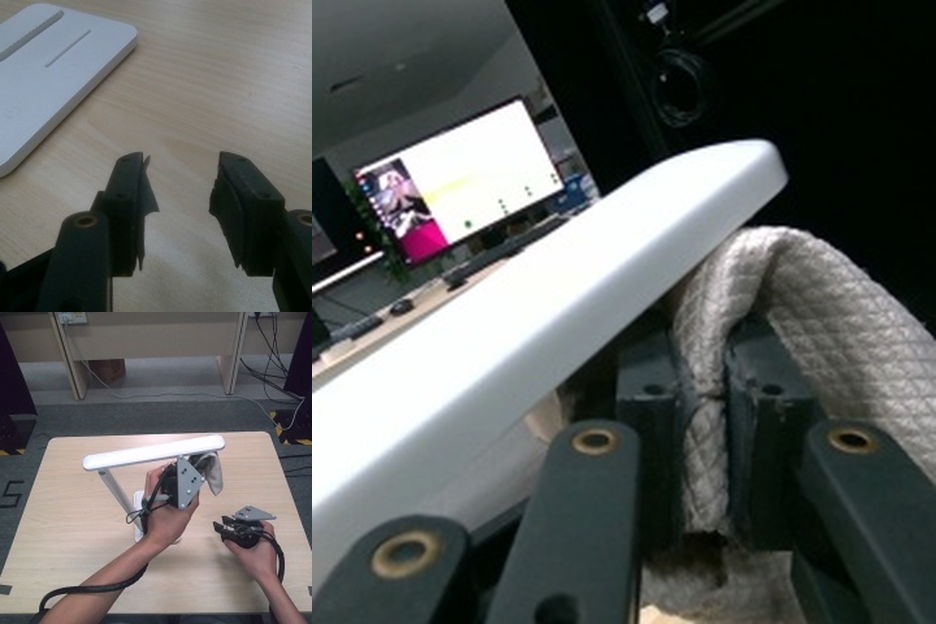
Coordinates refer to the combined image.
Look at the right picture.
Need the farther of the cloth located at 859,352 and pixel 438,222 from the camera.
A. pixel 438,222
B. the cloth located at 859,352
A
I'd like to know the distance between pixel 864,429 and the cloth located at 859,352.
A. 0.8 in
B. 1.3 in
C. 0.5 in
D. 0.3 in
B
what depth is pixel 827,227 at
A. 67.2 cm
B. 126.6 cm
B
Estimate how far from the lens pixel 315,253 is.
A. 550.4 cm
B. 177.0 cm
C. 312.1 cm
B
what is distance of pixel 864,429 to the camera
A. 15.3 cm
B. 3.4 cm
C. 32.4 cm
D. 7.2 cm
D
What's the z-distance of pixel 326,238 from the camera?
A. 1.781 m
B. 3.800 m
A
